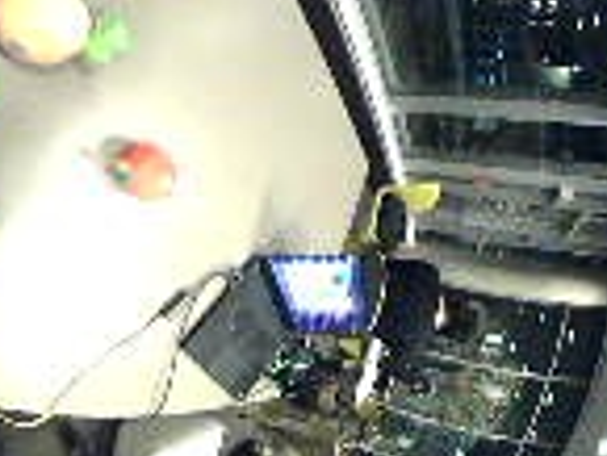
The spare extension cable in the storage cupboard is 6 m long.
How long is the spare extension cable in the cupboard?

6 m

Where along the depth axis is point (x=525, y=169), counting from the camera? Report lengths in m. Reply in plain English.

Around 2.90 metres.

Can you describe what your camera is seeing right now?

I see a bright, pale surface with a reddish object on it and a rounded orange-pink object with something green beside it near the top left corner. Lower down there is a dark boxy item next to a glowing blue-white panel, with thin cords running nearby. The right side is a dark, cluttered area that is hard to make out.

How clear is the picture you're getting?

It's blurry, with the pale surface overexposed and the right side quite dark.

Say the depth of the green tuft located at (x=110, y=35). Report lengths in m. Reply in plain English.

Roughly 0.25 metres from the viewpoint.

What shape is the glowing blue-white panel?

It looks roughly rectangular, with four sides.

